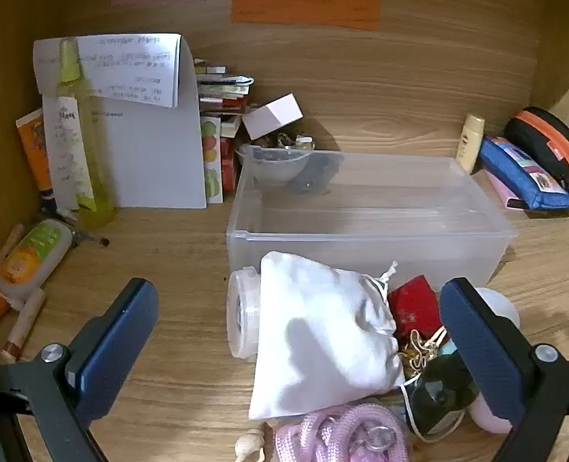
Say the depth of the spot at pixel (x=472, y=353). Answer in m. 0.082 meters.
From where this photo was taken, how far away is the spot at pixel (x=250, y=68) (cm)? 42.8 centimeters.
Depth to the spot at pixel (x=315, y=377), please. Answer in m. 0.182 meters.
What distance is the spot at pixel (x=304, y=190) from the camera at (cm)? 40.8 centimeters.
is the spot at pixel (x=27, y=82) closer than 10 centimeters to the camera No.
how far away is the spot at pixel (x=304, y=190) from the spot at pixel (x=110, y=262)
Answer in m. 0.239 meters.
